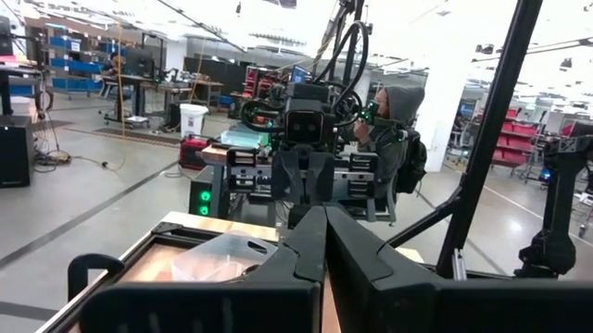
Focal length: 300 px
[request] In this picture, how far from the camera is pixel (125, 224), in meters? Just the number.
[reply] 2.46
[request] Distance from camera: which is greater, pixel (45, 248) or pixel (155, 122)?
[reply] pixel (155, 122)
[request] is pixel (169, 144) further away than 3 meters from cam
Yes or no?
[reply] Yes
